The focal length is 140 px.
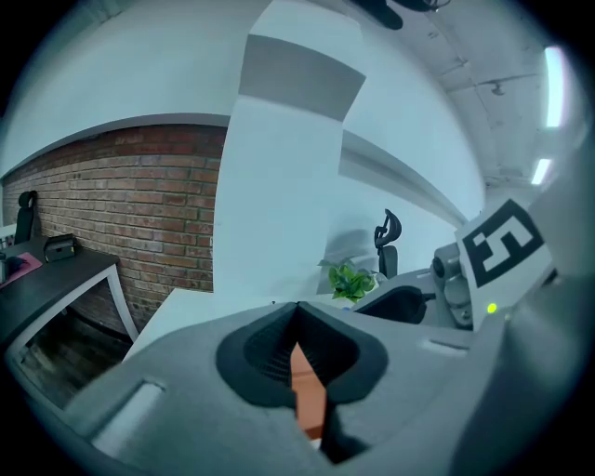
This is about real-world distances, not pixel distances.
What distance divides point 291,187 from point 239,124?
0.28 metres

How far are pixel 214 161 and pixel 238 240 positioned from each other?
1.316 feet

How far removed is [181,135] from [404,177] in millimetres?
1345

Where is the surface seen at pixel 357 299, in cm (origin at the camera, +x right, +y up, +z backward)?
(18.9, -20.3, -40.1)

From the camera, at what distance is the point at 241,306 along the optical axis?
0.44 metres

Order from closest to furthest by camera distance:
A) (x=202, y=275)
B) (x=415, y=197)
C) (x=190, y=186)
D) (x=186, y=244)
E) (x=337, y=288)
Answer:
(x=337, y=288)
(x=190, y=186)
(x=186, y=244)
(x=202, y=275)
(x=415, y=197)

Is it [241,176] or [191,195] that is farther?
[191,195]

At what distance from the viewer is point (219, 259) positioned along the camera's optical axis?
452mm

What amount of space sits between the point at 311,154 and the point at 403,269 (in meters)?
1.24

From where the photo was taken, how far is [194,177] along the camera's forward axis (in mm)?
527

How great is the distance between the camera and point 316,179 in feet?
1.59

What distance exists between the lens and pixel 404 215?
0.93 m

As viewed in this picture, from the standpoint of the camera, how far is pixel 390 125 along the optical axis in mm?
549

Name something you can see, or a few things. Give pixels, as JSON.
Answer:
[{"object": "orange container", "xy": [308, 395]}]

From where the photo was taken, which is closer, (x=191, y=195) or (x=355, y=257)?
(x=191, y=195)

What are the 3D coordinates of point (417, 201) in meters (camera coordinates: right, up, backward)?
(1.018, 0.293, -0.956)

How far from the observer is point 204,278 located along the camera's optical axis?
639mm

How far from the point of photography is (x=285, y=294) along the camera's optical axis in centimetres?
54.5
